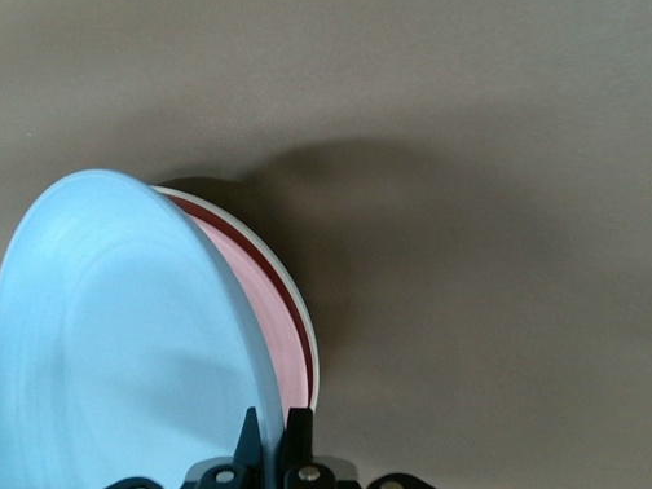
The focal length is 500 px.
> From where this photo was taken, how far away is the spot at 392,335?
27 cm.
> camera to the blue plate at 115,355 distance pls
(Use skip if it's out of view.)
22 cm.
> Guess how far the beige plate is from the lens. (Use skip if it's out of view.)
25 cm.
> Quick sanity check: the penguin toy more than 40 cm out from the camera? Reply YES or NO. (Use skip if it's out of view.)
skip
